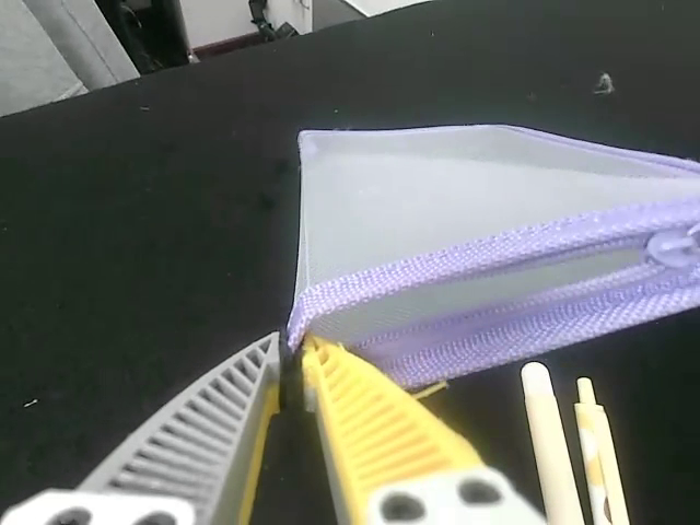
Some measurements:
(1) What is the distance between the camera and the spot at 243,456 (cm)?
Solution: Roughly 9.7 centimeters
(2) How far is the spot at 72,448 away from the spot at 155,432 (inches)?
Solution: Roughly 5.9 inches
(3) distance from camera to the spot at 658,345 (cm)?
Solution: Roughly 22.3 centimeters
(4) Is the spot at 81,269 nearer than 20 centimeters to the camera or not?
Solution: No
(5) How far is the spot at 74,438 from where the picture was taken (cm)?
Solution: Roughly 21.6 centimeters
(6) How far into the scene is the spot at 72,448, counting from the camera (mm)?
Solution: Roughly 213 millimeters
